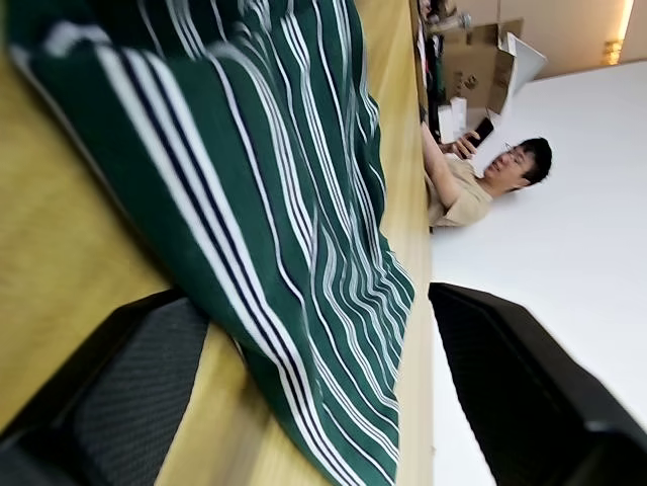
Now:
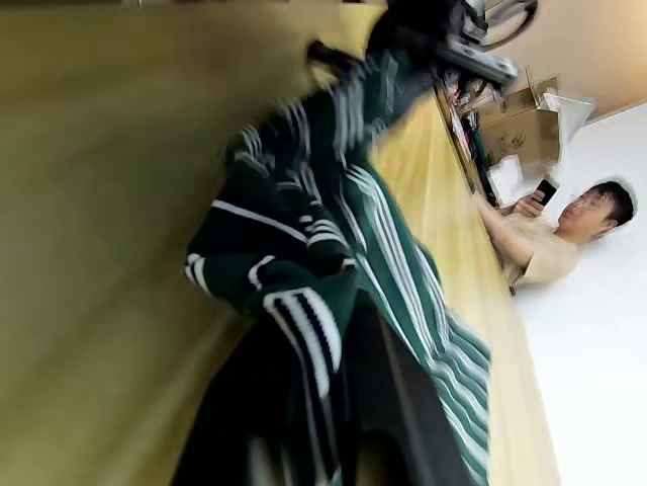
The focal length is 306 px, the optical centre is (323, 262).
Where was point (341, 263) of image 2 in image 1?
moved
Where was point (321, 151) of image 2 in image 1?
out of view
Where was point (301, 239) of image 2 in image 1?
out of view
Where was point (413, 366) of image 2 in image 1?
on the gripper
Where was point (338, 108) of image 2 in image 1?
out of view
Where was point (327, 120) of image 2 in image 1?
out of view
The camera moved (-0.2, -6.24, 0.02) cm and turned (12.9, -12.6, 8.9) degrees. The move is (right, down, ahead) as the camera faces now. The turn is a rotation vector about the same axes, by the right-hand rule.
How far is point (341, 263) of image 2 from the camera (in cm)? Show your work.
Match in image 1: it moved, so can't triangulate
Estimated depth ~ 8.7 cm
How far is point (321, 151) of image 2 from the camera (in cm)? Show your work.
Match in image 1: out of view, so can't triangulate
Estimated depth ~ 16.1 cm
